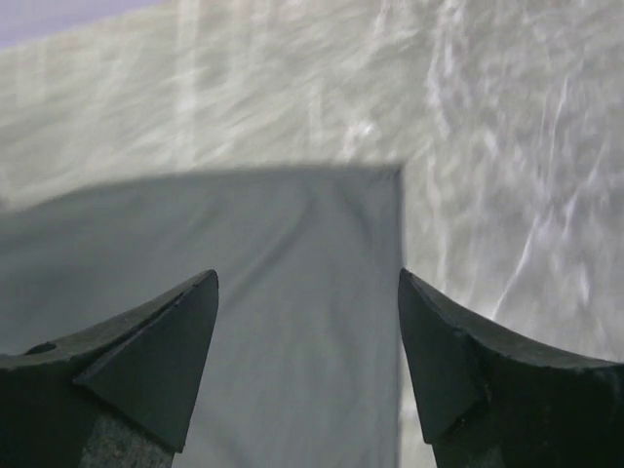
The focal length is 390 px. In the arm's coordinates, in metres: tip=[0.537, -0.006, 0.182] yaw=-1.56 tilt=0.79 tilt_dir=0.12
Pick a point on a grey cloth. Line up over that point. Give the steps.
Grey cloth: pixel (299, 243)
Going straight down, the gripper lands at: (338, 236)
Offset right in the picture ≈ -0.032 m
Offset up in the picture ≈ -0.006 m
Picture right, in the arm's axes = (cos(yaw), sin(yaw)) = (cos(-1.56), sin(-1.56)) = (0.011, -1.000)
Picture up, in the arm's axes = (-sin(yaw), cos(yaw)) = (1.000, 0.011)
Move = offset right × picture right + offset up × picture up = -0.032 × (0.011, -1.000) + (-0.006) × (1.000, 0.011) = (-0.006, 0.032) m
Goal = tip + move = (0.537, -0.006) + (-0.006, 0.032) = (0.531, 0.026) m
Length of the move = √((-0.006)² + 0.032²) = 0.033 m
Already lined up (within 0.02 m)? 0.033 ≥ 0.02, so no
